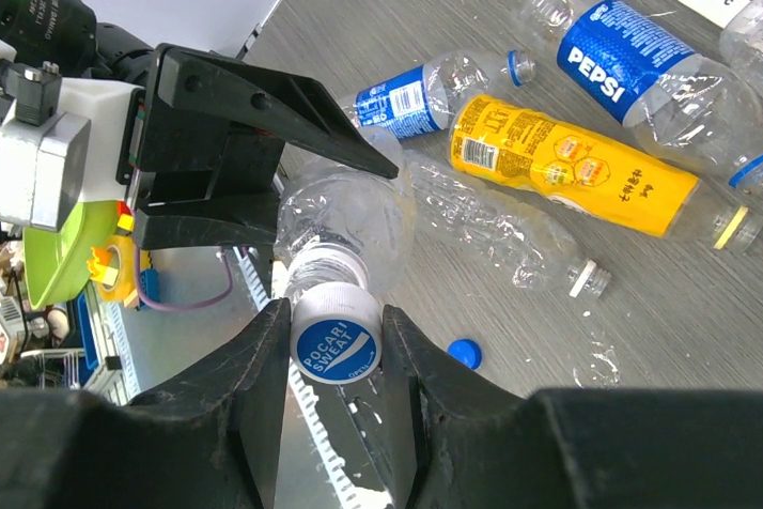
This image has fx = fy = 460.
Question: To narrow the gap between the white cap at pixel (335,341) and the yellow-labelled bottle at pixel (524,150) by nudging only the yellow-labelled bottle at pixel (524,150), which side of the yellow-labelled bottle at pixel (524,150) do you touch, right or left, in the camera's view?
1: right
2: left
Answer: 1: right

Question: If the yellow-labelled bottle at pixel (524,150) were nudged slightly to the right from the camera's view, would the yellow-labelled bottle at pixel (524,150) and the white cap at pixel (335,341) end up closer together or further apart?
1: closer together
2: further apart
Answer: 2: further apart

